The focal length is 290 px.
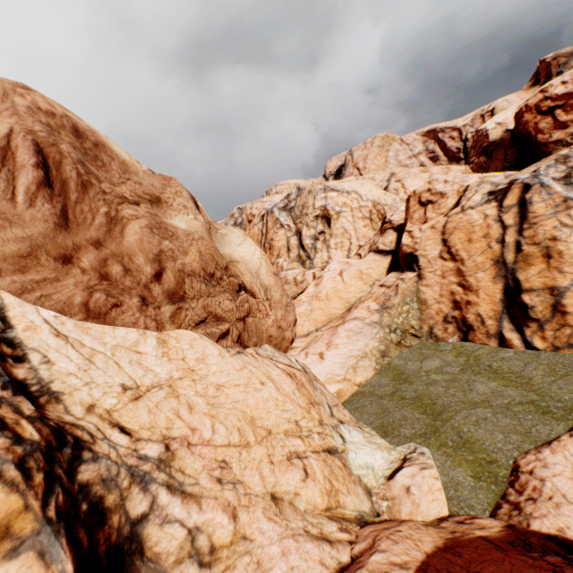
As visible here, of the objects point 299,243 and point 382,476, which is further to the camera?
point 299,243

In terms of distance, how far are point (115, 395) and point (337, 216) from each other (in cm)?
2940

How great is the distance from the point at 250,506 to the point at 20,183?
876cm

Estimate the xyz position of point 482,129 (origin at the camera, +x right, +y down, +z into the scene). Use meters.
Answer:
(37.70, -30.28, 55.22)

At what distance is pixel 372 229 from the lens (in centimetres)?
3164

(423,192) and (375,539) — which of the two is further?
(423,192)

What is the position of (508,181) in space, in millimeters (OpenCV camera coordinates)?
(11048, -5224, 14227)

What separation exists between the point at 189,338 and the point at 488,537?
27.3 ft

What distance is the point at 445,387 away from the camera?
10953 millimetres

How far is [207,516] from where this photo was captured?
513 cm

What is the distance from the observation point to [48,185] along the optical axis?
7191 millimetres

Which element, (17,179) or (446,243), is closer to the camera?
(17,179)

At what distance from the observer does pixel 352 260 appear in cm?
2169

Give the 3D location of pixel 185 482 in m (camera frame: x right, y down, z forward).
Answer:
(-1.89, 3.66, 5.36)

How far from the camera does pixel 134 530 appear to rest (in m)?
4.53

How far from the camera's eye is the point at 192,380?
7902 mm

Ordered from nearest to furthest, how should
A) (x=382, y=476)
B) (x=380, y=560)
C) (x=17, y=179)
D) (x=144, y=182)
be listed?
(x=380, y=560)
(x=17, y=179)
(x=382, y=476)
(x=144, y=182)

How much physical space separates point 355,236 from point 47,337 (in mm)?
29177

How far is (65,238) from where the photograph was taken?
721 centimetres

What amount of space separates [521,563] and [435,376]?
8.50 meters

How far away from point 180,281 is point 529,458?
10.6 meters

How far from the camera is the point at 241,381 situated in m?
8.54

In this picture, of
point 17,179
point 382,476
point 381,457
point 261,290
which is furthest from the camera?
point 261,290
